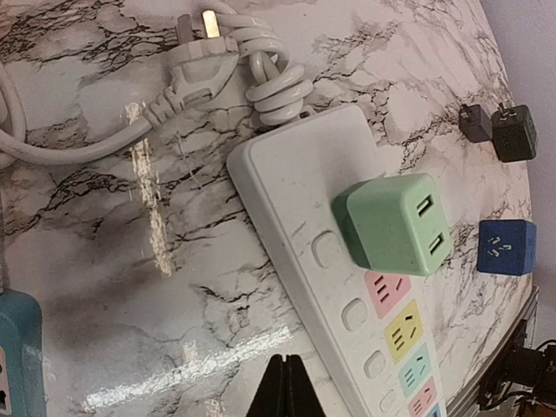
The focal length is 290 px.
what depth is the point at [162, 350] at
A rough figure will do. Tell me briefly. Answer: Looks like 13 centimeters.
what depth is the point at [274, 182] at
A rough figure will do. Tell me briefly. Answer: Looks like 13 centimeters.
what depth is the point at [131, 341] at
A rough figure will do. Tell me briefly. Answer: Looks like 12 centimeters.
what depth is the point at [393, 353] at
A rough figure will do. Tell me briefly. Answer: Looks like 16 centimeters.
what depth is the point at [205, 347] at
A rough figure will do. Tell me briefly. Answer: Looks like 14 centimeters.
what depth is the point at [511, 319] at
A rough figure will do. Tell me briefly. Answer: Looks like 37 centimeters.
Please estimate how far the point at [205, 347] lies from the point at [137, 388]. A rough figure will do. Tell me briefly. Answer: 4 centimeters
